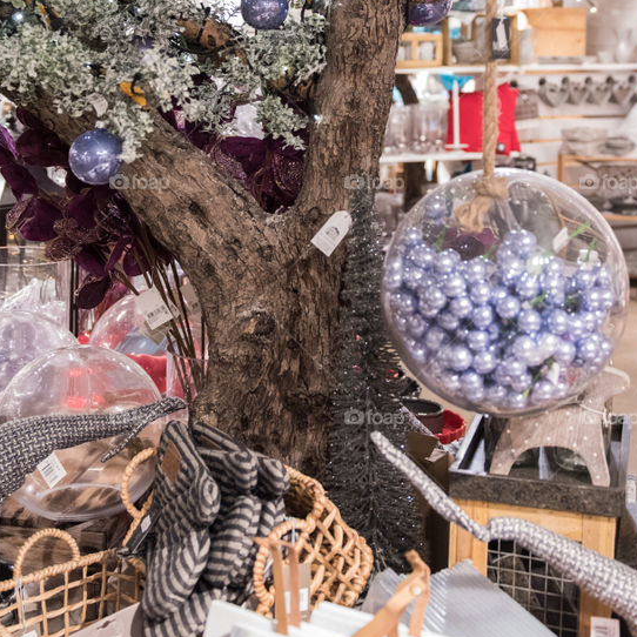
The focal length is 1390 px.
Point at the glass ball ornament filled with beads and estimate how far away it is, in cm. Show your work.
Position in the image: (504, 295)
Opposite edges: (383, 268), (624, 319)
Size in pixels = √((624 − 383)² + (319 − 268)²) = 246 px
Physical size ≈ 27.2 cm
Distance from the camera = focal length × physical size ÷ size in pixels = 1390 × 27.2 ÷ 246 = 153.7 cm
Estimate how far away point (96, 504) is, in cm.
192.9
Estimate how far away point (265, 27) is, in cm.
203.7
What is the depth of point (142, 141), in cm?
190.3
